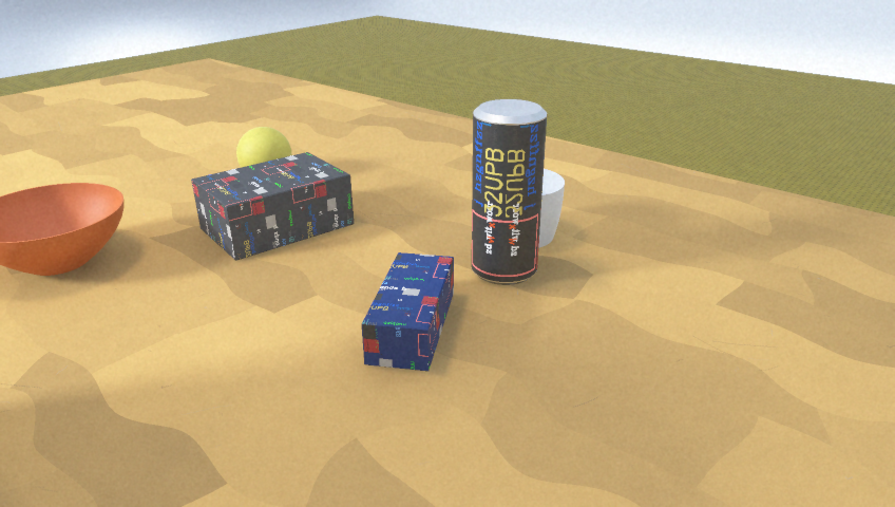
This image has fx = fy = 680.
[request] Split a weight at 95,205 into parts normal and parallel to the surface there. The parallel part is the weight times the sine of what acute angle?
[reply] 58°.
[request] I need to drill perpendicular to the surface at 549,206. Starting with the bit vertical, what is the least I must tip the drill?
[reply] 87°.
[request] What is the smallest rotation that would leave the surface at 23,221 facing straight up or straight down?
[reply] 52°.
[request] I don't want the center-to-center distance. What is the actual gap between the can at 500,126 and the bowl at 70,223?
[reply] 28 cm.
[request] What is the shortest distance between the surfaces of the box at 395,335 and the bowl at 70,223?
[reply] 23 cm.
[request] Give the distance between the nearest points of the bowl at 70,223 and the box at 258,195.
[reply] 6 cm.
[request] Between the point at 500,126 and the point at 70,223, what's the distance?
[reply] 39 cm.
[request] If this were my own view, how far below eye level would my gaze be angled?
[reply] 27°.
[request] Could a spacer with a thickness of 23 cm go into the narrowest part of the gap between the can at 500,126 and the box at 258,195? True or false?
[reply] False.
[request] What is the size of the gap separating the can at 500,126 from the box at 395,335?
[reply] 3 cm.
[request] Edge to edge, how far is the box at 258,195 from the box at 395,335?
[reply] 12 cm.
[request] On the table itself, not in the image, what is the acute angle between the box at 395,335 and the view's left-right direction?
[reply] 80°.
